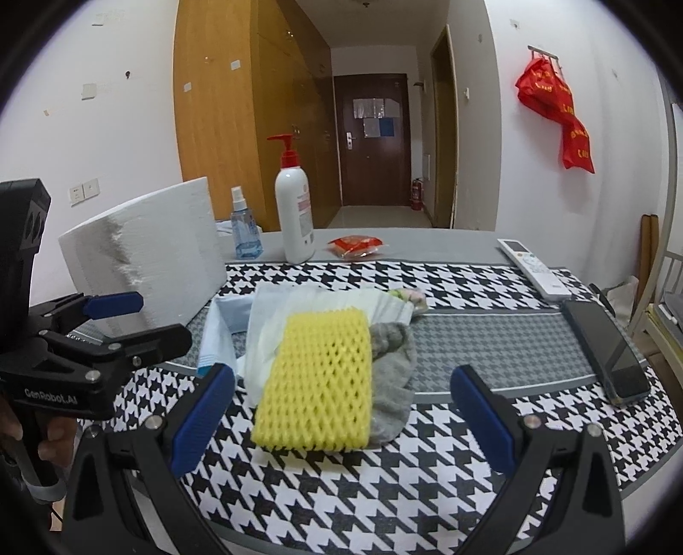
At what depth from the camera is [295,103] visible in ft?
5.559

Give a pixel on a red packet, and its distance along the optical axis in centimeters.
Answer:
[354,246], 39.0 centimeters

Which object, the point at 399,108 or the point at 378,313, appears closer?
the point at 378,313

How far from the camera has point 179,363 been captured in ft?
0.738

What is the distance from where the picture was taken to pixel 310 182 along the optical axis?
2.249 m

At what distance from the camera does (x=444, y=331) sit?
0.804ft

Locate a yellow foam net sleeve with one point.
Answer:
(318, 380)

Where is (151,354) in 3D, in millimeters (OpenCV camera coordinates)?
(-93, 32, 100)

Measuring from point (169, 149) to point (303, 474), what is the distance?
1788mm

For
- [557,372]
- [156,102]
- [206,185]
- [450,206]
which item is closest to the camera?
[557,372]

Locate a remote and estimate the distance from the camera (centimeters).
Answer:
[534, 267], 30.3 centimeters

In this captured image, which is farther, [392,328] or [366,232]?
[366,232]

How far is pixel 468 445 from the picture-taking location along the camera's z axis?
14.1 cm

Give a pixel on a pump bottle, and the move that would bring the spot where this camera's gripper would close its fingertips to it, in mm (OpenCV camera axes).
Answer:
(295, 214), offset (-69, -147, 234)

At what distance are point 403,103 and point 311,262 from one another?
369.4 cm

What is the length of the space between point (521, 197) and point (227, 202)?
1666 millimetres

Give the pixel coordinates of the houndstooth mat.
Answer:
[427, 461]

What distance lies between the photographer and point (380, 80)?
9.067 feet

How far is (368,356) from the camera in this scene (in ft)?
0.547

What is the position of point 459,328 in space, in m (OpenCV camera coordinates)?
(0.120, 0.039, 0.247)

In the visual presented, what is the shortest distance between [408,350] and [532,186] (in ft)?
4.438

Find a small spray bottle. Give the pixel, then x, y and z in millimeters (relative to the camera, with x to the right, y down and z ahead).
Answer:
(246, 231), at (-165, -102, 422)

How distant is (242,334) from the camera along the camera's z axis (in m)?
0.264
